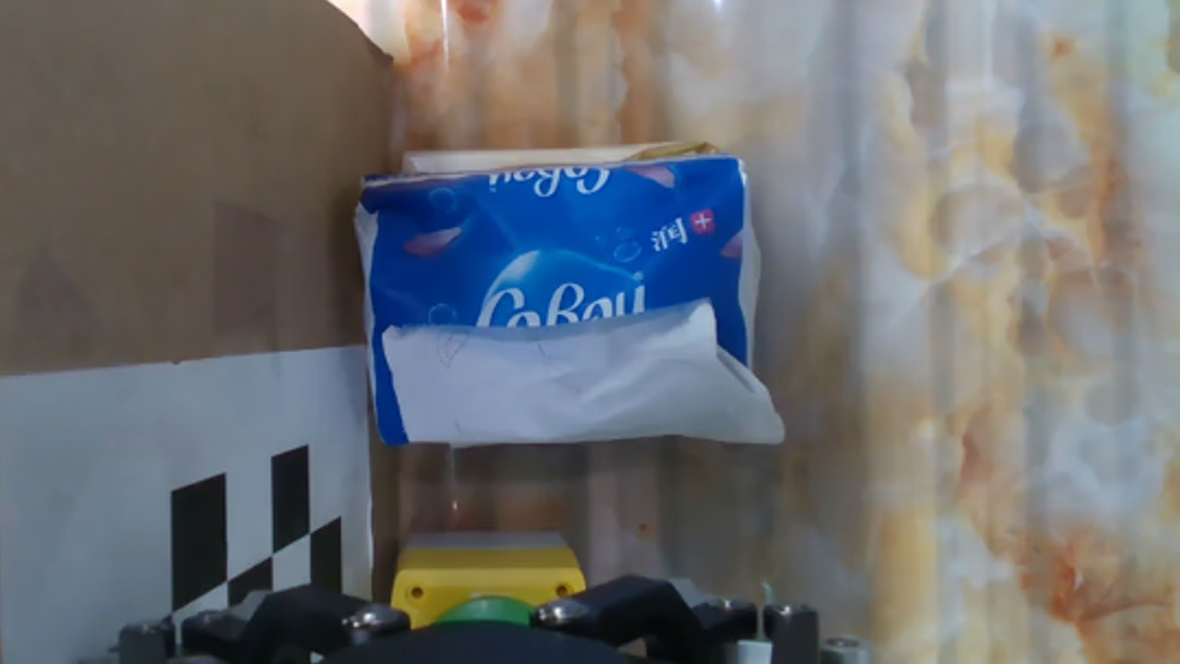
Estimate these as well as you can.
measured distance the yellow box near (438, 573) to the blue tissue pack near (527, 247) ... 12 cm
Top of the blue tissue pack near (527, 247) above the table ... 9 cm
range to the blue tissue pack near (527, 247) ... 34 cm
